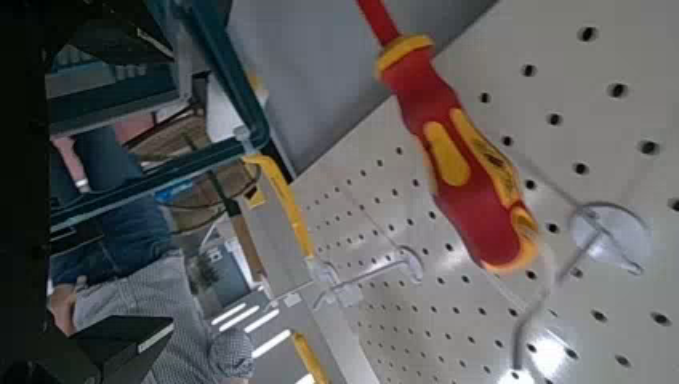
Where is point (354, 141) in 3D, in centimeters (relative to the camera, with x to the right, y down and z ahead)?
(1.2, -5.1, 32.3)

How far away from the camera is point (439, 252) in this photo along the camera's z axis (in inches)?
11.40

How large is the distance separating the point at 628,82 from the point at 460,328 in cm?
23.0

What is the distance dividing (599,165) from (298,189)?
13.38 inches

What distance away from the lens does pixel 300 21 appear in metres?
0.366

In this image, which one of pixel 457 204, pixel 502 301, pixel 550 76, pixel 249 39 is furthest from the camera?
pixel 249 39

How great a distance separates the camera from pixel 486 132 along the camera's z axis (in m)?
0.214

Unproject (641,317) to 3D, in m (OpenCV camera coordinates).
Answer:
(0.160, 0.065, 0.184)

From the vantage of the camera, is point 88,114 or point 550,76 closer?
point 550,76

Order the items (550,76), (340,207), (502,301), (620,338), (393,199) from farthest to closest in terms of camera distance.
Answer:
1. (340,207)
2. (393,199)
3. (502,301)
4. (620,338)
5. (550,76)

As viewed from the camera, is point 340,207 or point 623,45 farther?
point 340,207

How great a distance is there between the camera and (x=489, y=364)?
295 mm

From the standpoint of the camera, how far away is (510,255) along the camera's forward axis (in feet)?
0.419

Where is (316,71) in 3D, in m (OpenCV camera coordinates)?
(-0.028, -0.137, 0.378)

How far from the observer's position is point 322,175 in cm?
39.4

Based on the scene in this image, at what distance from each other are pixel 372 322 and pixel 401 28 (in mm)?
339

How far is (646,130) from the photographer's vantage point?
152 millimetres

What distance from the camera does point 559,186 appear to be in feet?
0.626

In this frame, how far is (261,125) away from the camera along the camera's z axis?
0.205 metres

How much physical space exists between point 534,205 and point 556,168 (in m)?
0.028

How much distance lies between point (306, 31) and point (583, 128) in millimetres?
286

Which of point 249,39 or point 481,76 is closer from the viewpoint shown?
point 481,76

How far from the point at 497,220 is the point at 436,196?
24mm
